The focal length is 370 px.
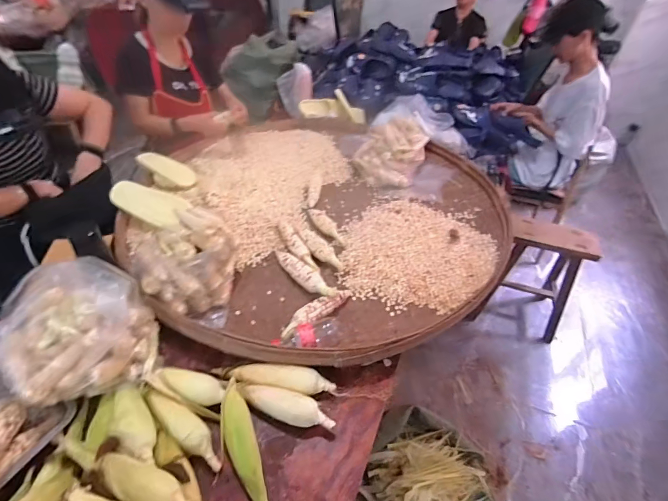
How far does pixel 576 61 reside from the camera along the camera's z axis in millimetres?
1705

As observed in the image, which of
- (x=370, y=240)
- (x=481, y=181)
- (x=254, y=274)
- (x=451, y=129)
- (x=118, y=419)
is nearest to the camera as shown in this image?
(x=118, y=419)

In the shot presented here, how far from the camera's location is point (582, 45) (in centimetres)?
165.9

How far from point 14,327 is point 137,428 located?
30.5 cm

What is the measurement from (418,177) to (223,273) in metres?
0.988

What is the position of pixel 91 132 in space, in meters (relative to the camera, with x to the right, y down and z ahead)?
(-0.809, -0.392, 1.230)

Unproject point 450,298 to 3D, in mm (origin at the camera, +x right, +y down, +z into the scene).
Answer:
(316, 131, 1004)

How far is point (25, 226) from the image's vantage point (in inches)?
40.59

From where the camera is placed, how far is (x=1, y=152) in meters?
1.059

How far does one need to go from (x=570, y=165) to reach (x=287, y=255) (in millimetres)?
1641

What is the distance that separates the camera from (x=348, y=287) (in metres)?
1.014

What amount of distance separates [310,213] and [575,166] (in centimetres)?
148.0

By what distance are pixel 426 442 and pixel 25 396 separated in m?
1.036

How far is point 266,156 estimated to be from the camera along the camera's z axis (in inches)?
59.22

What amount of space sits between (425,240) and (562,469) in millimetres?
1091

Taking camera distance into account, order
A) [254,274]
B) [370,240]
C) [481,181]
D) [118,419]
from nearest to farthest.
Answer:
[118,419] < [254,274] < [370,240] < [481,181]

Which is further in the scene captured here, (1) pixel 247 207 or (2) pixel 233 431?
(1) pixel 247 207

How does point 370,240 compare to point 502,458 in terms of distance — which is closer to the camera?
point 370,240

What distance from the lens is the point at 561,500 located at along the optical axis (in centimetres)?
135.8

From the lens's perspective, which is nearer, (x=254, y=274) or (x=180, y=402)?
(x=180, y=402)

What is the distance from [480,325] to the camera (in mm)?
1934

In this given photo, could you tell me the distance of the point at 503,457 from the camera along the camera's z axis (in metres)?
1.454

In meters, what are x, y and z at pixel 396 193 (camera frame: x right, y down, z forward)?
(0.235, -0.214, 1.395)
